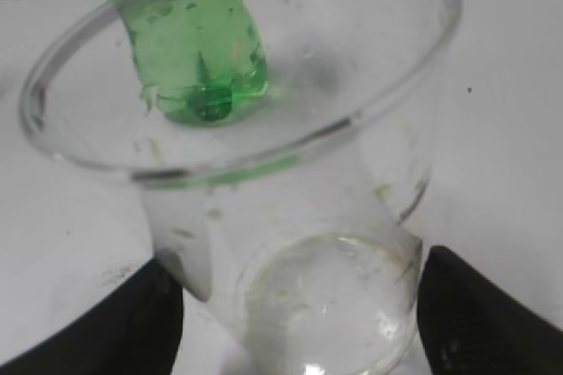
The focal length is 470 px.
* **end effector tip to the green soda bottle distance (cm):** 12.1
